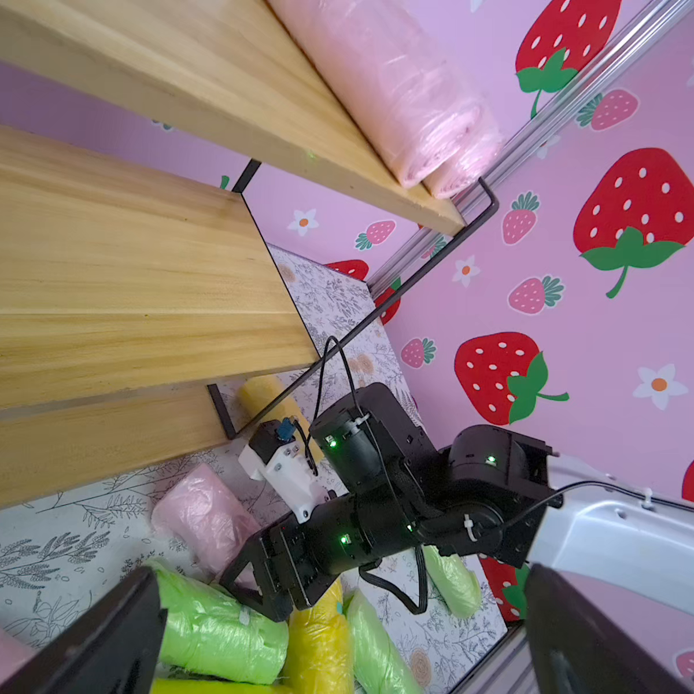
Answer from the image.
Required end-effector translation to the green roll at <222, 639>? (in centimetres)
You'd move 10.1 cm left, 23.6 cm down and 11.9 cm forward.
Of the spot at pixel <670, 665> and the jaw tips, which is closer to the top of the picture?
The jaw tips are nearer the top of the picture than the spot at pixel <670, 665>.
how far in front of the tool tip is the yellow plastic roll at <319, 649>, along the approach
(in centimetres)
I'd say 14.9 cm.
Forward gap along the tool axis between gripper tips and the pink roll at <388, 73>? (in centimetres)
16.6 cm or so.
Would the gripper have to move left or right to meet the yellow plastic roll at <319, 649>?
Left, that's it.
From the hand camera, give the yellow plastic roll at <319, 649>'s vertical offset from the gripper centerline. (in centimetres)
I'd say 30.4 cm down.
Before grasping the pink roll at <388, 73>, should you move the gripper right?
Yes
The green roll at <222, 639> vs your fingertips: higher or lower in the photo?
In the photo, the green roll at <222, 639> appears lower than the fingertips.
